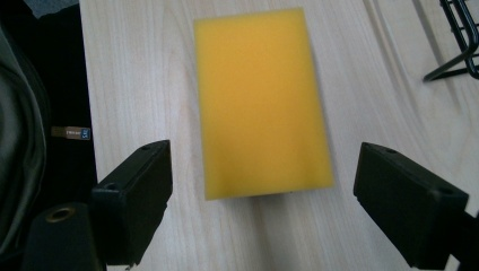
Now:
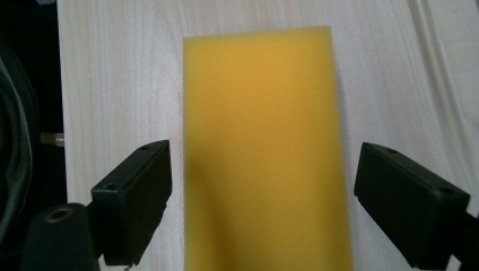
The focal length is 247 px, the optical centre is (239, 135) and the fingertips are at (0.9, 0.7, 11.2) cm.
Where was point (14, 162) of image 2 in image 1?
[30, 151]
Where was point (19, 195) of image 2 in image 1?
[35, 182]
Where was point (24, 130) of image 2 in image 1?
[38, 123]
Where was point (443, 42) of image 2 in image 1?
[389, 23]
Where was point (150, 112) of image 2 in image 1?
[165, 101]
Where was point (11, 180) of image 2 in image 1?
[28, 166]
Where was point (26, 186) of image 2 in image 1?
[41, 174]
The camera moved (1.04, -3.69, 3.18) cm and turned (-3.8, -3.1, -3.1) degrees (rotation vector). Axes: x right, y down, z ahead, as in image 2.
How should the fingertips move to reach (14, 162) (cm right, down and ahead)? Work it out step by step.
In image 1: (30, 151)
Lens distortion: small
Corrected for the turn = (30, 151) rotated by (3.8, 3.1, 3.1) degrees = (52, 124)
Parallax in x = 52 − 14 = 38 px
Pixels from centre = 52 − 239 = -187 px
Depth = (focal length × move right − pixels from centre × move ahead) ÷ parallax = (247 × 1.04 − (-187) × 3.18) ÷ 38 = (256.88 − (-594.66)) ÷ 38 = 851.54 ÷ 38 = 22.4 cm
Right of the camera ≈ -20.7 cm
Down from the camera ≈ 2.5 cm
From the fingertips = (right, down, depth) − fingertips = (-20.7, 2.5, 22.4) − (0.9, 0.7, 11.2) = (-21.6, 1.8, 11.2) cm
Between the fingers? no
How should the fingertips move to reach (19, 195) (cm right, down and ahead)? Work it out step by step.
In image 1: (35, 182)
Lens distortion: small
Corrected for the turn = (35, 182) rotated by (3.8, 3.1, 3.1) degrees = (56, 153)
Parallax in y = 153 − 195 = -42 px
Pixels from centre = 153 − 135 = 18 px
Depth = (focal length × move down − pixels from centre × move ahead) ÷ parallax = (247 × (-3.69) − 18 × 3.18) ÷ (-42) = (-911.43 − 57.24) ÷ (-42) = -968.67 ÷ (-42) = 23.1 cm
Right of the camera ≈ -20.8 cm
Down from the camera ≈ 5.7 cm
From the fingertips = (right, down, depth) − fingertips = (-20.8, 5.7, 23.1) − (0.9, 0.7, 11.2) = (-21.7, 5.0, 11.9) cm
Between the fingers? no
